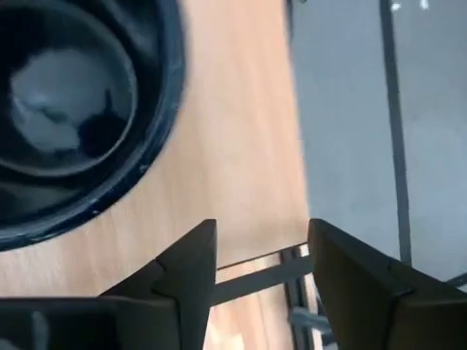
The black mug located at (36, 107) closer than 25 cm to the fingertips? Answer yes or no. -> Yes.
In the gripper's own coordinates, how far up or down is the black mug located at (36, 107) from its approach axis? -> Up: 3.4 cm.
